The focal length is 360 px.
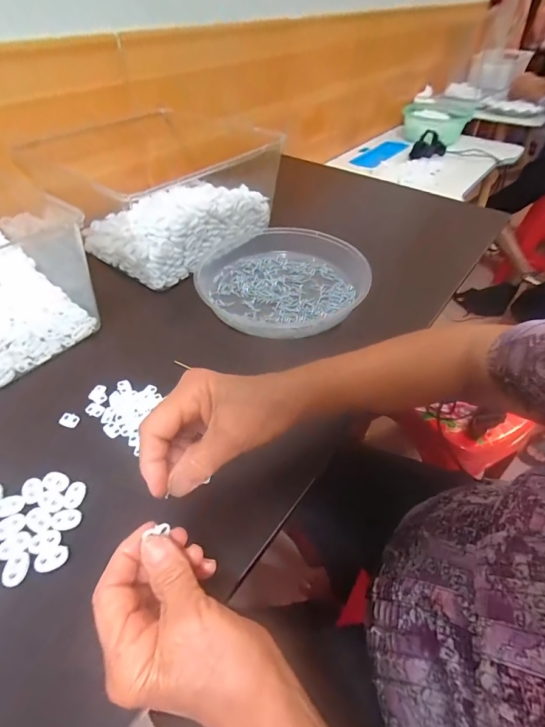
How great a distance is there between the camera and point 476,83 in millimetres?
1793

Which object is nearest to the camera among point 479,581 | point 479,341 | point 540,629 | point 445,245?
point 540,629

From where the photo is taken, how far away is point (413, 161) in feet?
3.865

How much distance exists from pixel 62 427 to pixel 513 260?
2162 millimetres

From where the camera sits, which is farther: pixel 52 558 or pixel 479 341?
pixel 479 341

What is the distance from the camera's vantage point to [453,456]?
720mm

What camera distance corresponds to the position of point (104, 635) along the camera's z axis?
18.5 centimetres

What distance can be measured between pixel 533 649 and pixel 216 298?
449 mm

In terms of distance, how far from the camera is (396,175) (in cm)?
109.8

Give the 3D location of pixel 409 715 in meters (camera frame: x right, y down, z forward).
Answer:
(0.106, 0.272, 0.277)

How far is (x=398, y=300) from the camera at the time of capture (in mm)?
1202

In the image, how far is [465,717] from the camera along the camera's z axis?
0.769 feet

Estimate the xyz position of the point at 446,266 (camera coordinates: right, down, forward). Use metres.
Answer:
(0.509, -0.284, 1.044)

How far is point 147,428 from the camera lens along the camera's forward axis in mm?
229

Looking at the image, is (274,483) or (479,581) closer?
(479,581)

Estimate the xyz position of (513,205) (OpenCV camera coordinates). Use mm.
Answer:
(1278, -839, 1898)

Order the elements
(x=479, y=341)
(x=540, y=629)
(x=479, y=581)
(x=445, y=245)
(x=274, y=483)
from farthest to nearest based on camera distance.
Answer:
(x=445, y=245) > (x=274, y=483) > (x=479, y=341) > (x=479, y=581) > (x=540, y=629)

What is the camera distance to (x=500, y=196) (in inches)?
70.74

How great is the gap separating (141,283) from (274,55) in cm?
86.0

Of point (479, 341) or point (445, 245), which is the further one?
point (445, 245)

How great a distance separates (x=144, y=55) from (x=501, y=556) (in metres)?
0.831

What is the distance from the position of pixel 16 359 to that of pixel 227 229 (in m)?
0.331

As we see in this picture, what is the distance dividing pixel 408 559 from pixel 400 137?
1486 mm
